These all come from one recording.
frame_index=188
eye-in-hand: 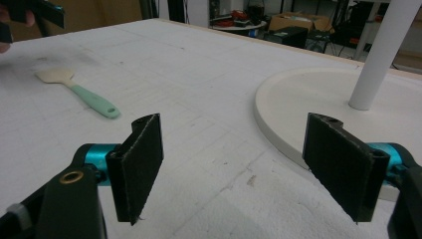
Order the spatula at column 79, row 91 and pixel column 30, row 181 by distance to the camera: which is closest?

Pixel column 30, row 181

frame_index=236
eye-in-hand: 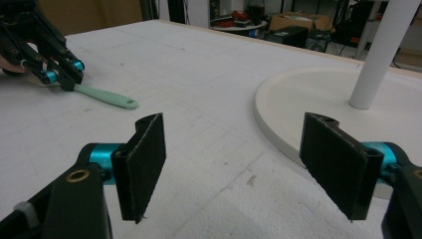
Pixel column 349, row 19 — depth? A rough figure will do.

Approximately 215 centimetres

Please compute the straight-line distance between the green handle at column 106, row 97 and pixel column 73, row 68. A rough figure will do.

Approximately 8 centimetres

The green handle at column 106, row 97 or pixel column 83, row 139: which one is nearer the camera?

Pixel column 83, row 139

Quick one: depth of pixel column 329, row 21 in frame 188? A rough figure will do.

Approximately 242 centimetres

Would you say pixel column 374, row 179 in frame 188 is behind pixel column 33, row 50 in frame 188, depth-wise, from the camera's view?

No

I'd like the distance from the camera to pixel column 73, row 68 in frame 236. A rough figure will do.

Approximately 29 centimetres

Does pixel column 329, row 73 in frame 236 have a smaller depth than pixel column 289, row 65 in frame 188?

Yes

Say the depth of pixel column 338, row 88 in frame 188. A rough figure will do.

Approximately 25 centimetres

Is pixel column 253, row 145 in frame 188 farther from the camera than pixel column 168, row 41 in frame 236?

No

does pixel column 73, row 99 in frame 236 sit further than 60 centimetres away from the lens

No

